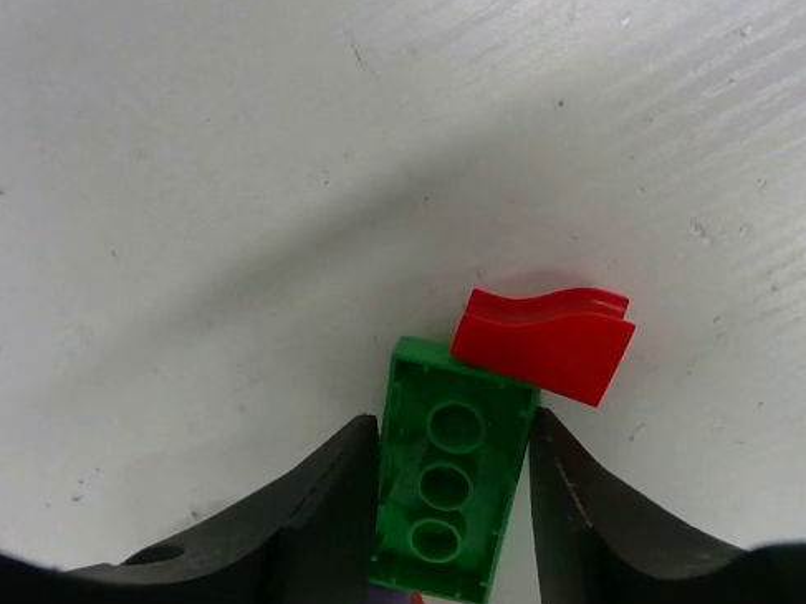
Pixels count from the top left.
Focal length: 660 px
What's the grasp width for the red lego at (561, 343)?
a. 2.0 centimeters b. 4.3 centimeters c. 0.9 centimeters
a. 2.0 centimeters
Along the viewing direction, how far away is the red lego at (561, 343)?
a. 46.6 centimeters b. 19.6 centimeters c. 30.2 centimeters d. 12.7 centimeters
d. 12.7 centimeters
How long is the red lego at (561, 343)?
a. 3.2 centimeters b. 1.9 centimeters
a. 3.2 centimeters
